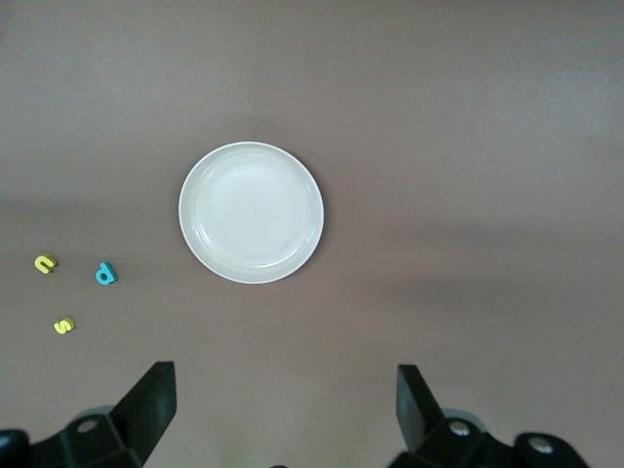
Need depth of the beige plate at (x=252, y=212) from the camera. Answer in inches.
About 21.3 inches

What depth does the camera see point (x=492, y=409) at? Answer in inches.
About 24.3 inches

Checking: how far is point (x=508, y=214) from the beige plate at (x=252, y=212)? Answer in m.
About 0.368 meters

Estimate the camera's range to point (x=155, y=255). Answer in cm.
About 56.3 centimeters

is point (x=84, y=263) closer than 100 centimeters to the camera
Yes

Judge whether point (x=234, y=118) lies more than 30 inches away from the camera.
No

